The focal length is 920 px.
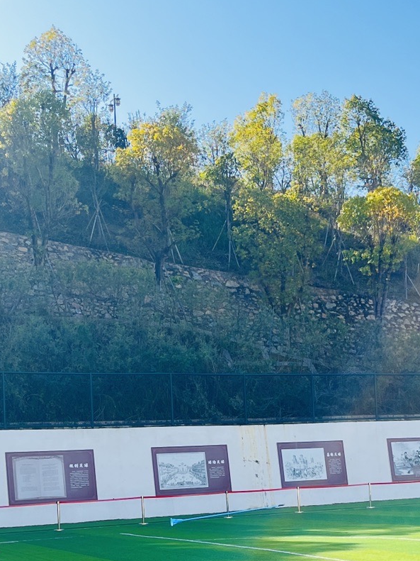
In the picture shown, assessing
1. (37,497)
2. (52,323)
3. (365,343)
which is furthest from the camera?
(365,343)

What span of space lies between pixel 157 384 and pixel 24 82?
24.0 meters

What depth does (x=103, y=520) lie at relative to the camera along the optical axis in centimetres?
2831

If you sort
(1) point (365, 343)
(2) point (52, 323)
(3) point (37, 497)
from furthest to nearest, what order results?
(1) point (365, 343) > (2) point (52, 323) > (3) point (37, 497)

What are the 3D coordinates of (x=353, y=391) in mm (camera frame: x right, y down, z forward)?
(6955, 5319, 44351)

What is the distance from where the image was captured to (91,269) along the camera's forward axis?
1943 inches

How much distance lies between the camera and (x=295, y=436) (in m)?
31.6

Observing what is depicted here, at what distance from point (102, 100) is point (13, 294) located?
2630cm

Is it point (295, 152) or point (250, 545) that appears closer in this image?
point (250, 545)

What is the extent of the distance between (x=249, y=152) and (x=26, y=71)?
43.6 ft

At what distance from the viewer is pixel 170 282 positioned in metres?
52.3

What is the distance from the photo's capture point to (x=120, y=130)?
7321 centimetres

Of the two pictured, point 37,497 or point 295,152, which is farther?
point 295,152

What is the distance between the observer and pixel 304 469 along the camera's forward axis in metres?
31.1

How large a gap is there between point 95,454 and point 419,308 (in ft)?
132

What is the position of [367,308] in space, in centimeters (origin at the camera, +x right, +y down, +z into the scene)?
(1062, 179, 6182)

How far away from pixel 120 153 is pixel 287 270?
459 inches

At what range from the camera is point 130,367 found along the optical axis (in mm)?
41285

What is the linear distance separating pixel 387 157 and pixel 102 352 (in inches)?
1014

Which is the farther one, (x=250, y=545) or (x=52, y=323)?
(x=52, y=323)

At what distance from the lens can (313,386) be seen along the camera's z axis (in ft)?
126

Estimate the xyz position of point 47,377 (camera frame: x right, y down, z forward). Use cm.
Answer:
(-653, 398, 3820)

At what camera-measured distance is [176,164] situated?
177 ft
